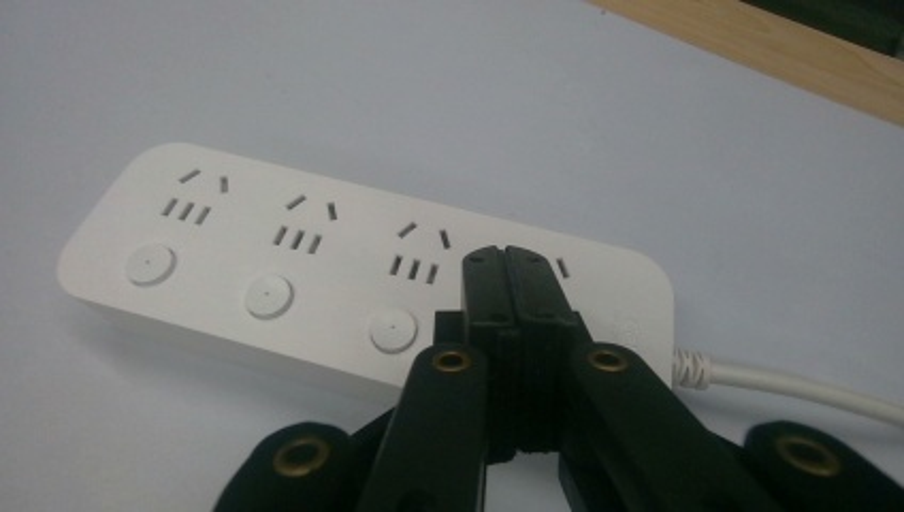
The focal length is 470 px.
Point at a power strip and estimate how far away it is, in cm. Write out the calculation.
Position in the image: (233, 250)
Opposite edges: (349, 385), (395, 194)
Span in pixels = √((395 − 349)² + (385 − 194)²) = 196 px
Real span ≈ 6.8 cm
Distance from the camera = focal length × real span / span in pixels = 470 × 6.8 / 196 = 16.3 cm
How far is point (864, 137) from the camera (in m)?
0.24
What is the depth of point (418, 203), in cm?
16.8
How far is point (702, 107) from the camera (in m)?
0.24
